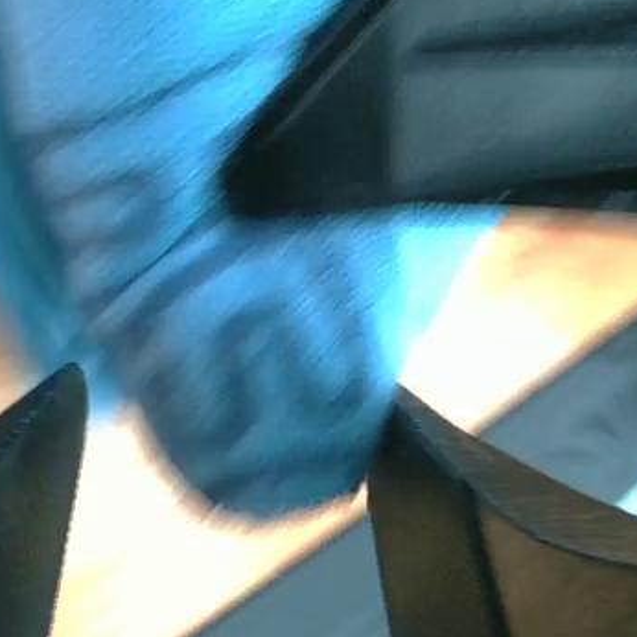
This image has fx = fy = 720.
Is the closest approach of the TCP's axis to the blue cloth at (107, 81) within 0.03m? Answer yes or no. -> No
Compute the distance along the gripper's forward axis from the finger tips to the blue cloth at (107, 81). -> The blue cloth at (107, 81) is 0.3in ahead.
